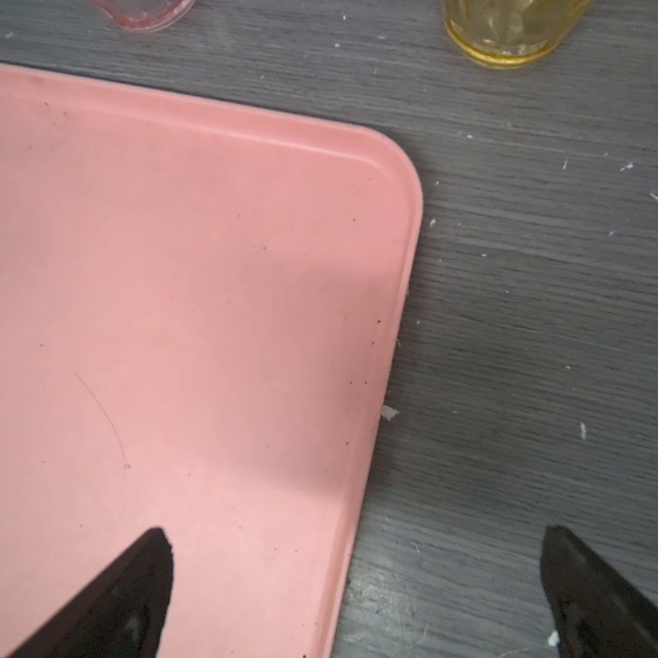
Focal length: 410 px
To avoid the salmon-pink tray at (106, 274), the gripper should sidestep right.
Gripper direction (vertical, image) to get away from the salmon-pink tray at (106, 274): down.
